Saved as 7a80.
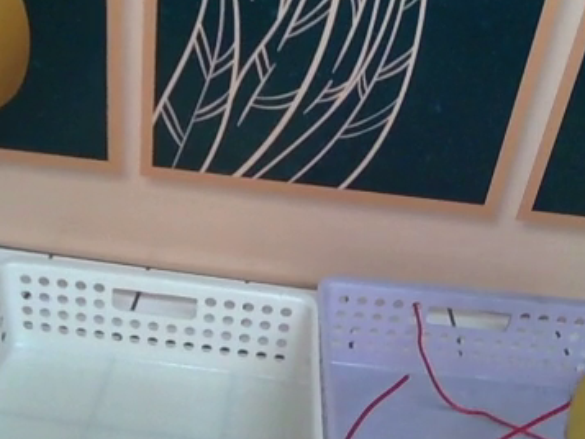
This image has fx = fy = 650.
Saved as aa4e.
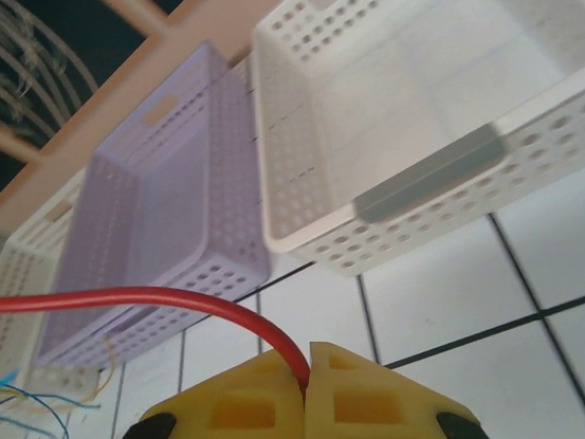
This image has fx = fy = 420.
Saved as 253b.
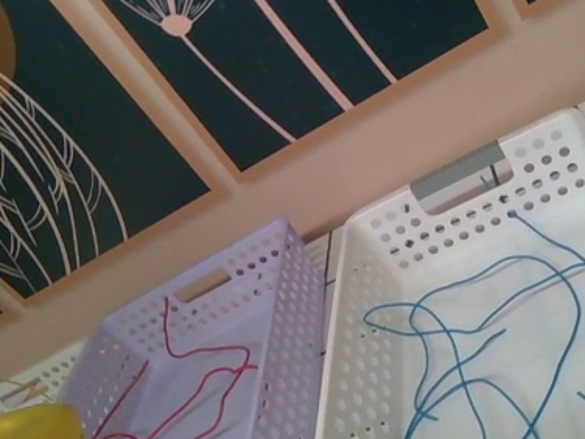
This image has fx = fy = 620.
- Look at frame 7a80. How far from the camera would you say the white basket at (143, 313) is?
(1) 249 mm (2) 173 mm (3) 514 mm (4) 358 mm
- 3
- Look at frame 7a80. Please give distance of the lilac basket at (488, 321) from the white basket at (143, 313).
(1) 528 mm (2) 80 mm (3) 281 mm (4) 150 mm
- 3
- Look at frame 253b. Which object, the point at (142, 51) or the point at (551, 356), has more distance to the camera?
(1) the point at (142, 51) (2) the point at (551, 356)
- 1
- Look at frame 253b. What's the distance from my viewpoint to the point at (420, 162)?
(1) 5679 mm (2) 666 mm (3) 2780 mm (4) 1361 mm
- 2
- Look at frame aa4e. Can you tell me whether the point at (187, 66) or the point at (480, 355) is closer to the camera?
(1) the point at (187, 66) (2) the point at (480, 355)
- 2
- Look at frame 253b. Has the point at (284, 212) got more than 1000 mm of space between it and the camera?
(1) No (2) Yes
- 1
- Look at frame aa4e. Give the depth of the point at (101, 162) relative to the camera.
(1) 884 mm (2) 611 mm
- 2
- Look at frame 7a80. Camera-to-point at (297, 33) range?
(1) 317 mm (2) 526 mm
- 2
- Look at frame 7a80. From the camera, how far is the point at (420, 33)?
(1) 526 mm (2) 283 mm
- 1
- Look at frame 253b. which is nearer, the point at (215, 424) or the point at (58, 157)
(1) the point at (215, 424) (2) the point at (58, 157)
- 1
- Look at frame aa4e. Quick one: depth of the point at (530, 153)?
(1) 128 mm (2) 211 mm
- 2
